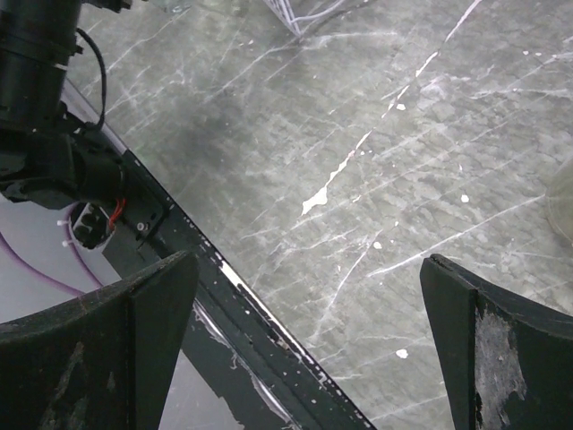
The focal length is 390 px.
- deeper of the surface at (133,279) and the surface at (52,51): surface at (52,51)
- the surface at (512,167) range from camera (centimetres): 33
- the surface at (415,245) range from camera (centimetres): 37
- depth at the surface at (358,133) (centimetres): 40
- the surface at (569,74) range from camera (centimetres): 32
